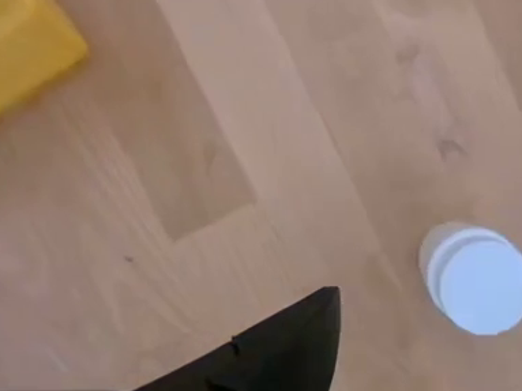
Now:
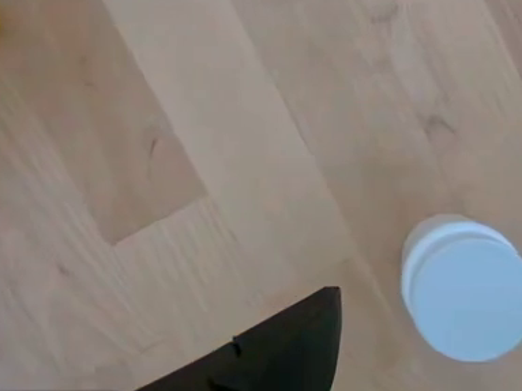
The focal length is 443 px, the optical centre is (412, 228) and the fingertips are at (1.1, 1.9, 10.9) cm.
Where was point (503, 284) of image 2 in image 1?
[511, 274]
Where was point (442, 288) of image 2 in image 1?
[464, 278]
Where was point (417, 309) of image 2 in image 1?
[443, 300]
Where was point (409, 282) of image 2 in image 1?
[434, 276]
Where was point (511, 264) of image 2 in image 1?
[514, 262]
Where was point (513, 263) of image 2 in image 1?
[515, 260]
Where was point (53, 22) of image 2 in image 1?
[133, 54]
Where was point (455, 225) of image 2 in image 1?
[470, 230]
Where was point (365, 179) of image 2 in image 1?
[390, 189]
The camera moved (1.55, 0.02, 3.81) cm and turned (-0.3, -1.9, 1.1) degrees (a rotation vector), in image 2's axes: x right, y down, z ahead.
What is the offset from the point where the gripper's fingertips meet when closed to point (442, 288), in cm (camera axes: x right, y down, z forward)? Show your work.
In image 1: (464, 278)
Lens distortion: small
Without the rotation = (464, 278) rotated by (0.3, 1.9, -1.1) degrees = (480, 275)
Shift in x = 480 − 442 = 38 px
Pixels from centre = 480 − 412 = 68 px
Depth = (focal length × move right − pixels from centre × move ahead) / shift = (443 × 1.55 − 68 × 3.81) / 38 = (686.65 − 259.08) / 38 = 427.57 / 38 = 11.3 cm
Right of the camera = (x − centre x) × depth / focal length = (442 − 412) × 11.3 / 443 = 0.8 cm
Down from the camera = (y − centre y) × depth / focal length = (288 − 228) × 11.3 / 443 = 1.5 cm
From the fingertips = (right, down, depth) − fingertips = (0.8, 1.5, 11.3) − (1.1, 1.9, 10.9) = (-0.3, -0.4, 0.4) cm
Between the fingers? yes
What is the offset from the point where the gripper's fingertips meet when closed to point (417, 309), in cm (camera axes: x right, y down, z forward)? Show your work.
In image 1: (443, 300)
Lens distortion: small
Without the rotation = (443, 300) rotated by (0.3, 1.9, -1.1) degrees = (459, 297)
Shift in x = 459 − 417 = 42 px
Pixels from centre = 459 − 412 = 47 px
Depth = (focal length × move right − pixels from centre × move ahead) / shift = (443 × 1.55 − 47 × 3.81) / 42 = (686.65 − 179.07) / 42 = 507.58 / 42 = 12.1 cm
Right of the camera = (x − centre x) × depth / focal length = (417 − 412) × 12.1 / 443 = 0.1 cm
Down from the camera = (y − centre y) × depth / focal length = (309 − 228) × 12.1 / 443 = 2.2 cm
From the fingertips = (right, down, depth) − fingertips = (0.1, 2.2, 12.1) − (1.1, 1.9, 10.9) = (-1.0, 0.3, 1.2) cm
Between the fingers? maybe
